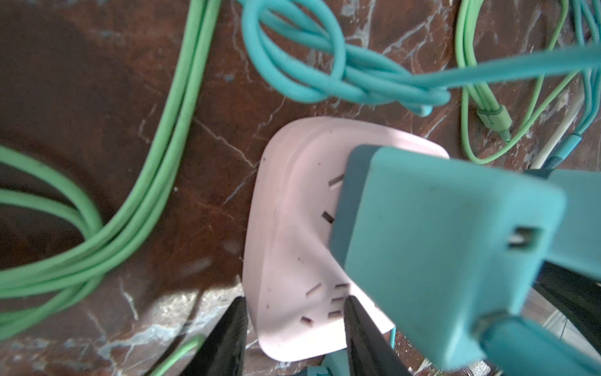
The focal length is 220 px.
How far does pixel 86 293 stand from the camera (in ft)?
0.24

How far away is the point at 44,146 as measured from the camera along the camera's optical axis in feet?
0.21

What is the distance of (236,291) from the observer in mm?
106

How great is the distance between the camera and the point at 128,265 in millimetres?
83

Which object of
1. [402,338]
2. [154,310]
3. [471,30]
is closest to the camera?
[154,310]

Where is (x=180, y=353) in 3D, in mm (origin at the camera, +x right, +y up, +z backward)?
(-55, -70, -98)

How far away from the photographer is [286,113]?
94 millimetres

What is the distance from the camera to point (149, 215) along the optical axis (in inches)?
2.93

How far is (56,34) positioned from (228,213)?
73 mm

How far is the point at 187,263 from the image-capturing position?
92 millimetres

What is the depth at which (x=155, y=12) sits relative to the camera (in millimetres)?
67

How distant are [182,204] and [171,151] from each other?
2.2cm

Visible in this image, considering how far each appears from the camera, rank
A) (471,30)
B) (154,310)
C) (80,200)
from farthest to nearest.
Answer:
(471,30)
(154,310)
(80,200)

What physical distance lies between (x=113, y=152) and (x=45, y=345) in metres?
0.07

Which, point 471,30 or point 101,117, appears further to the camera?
point 471,30

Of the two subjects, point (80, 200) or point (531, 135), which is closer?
point (80, 200)

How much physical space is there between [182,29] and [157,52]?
11 millimetres

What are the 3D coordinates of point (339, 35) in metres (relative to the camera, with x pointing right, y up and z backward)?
(0.011, 0.042, -0.063)

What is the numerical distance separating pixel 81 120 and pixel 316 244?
0.09 m

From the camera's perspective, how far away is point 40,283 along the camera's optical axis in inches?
2.51

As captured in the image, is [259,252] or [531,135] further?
[531,135]

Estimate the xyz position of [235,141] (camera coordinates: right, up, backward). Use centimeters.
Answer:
(-2.7, 1.8, -8.7)
